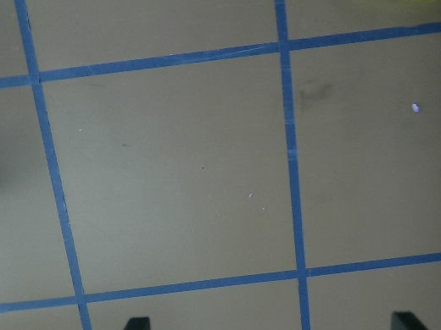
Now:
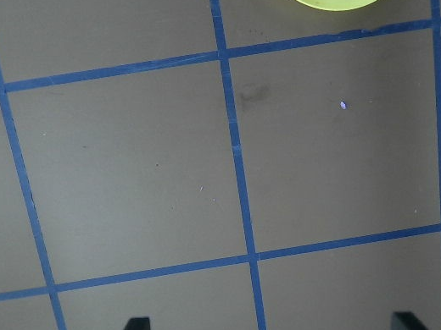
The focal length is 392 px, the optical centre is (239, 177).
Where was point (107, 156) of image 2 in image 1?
[148, 157]
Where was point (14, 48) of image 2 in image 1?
[51, 33]
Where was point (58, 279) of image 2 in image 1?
[88, 289]
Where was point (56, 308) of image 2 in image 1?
[85, 320]
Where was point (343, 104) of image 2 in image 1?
[415, 107]
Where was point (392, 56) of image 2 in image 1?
out of view
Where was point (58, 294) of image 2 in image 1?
[88, 305]
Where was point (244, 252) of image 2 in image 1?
[293, 267]
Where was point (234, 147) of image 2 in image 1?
[289, 151]
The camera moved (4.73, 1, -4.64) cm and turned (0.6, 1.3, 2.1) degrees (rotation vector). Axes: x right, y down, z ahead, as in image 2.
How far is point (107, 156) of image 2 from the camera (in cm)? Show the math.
In image 1: (148, 157)
Lens distortion: small
Without the rotation = (148, 157) rotated by (-0.6, -1.3, -2.1) degrees = (138, 165)
Parallax in x = 138 - 107 = 31 px
Pixels from centre = 138 - 239 = -101 px
Depth = (focal length × move right - pixels from centre × move ahead) / parallax = (392 × 4.73 - (-101) × (-4.64)) / 31 = (1854.16 - 468.64) / 31 = 1385.52 / 31 = 44.7 cm
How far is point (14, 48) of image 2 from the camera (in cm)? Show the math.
In image 1: (51, 33)
Lens distortion: small
Without the rotation = (51, 33) rotated by (-0.6, -1.3, -2.1) degrees = (36, 43)
Parallax in x = 36 - 14 = 22 px
Pixels from centre = 36 - 239 = -203 px
Depth = (focal length × move right - pixels from centre × move ahead) / parallax = (392 × 4.73 - (-203) × (-4.64)) / 22 = (1854.16 - 941.92) / 22 = 912.24 / 22 = 41.5 cm
